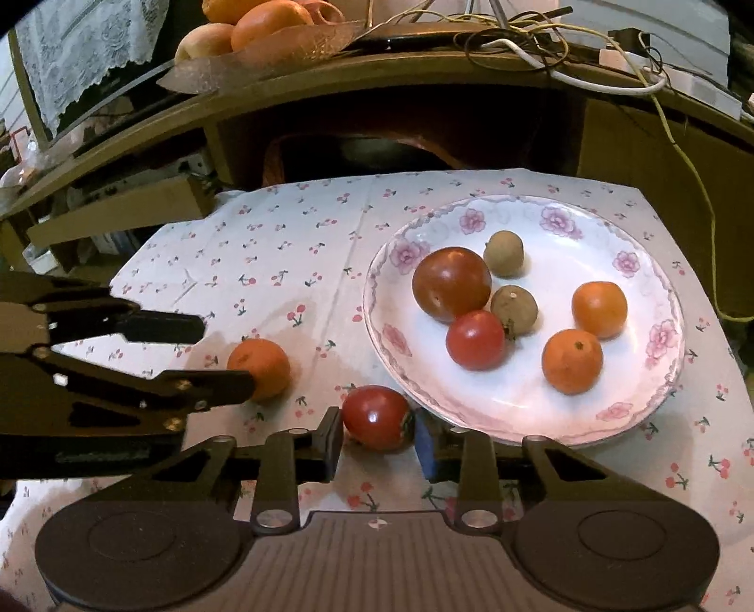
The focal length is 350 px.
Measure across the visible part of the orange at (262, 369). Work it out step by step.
True size ≈ 3.7 cm
Endpoints: (241, 341), (282, 394)
Size in pixels = √((282 − 241)² + (394 − 341)²) = 67 px
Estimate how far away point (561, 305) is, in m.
0.19
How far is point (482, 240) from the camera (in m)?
0.23
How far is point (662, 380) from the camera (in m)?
0.12
